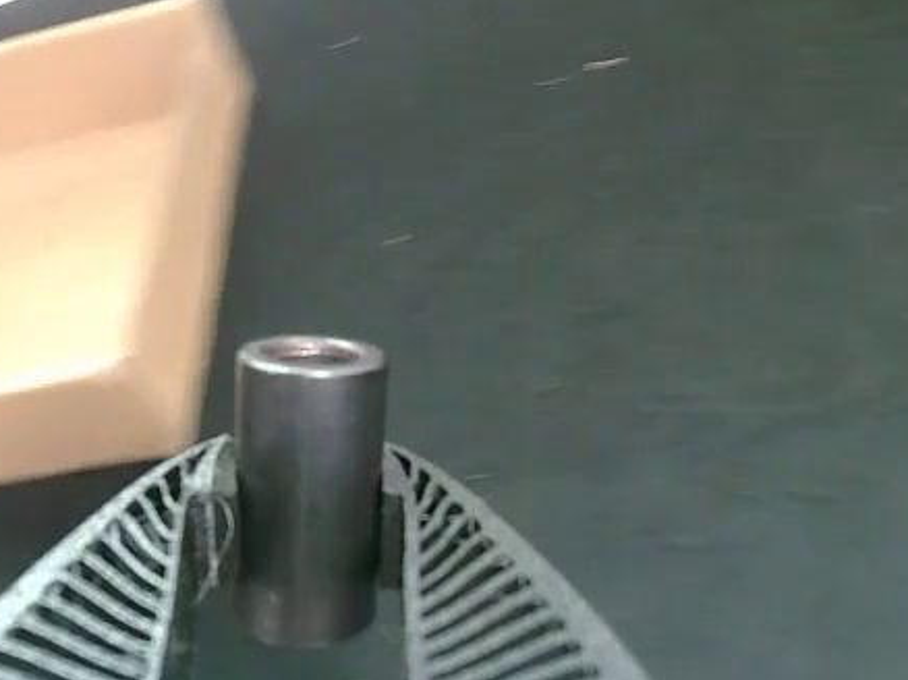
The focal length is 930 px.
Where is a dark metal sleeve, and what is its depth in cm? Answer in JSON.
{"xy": [307, 488], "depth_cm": 11.8}
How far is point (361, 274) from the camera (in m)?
0.284
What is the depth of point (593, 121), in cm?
29.9
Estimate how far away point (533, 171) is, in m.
0.292
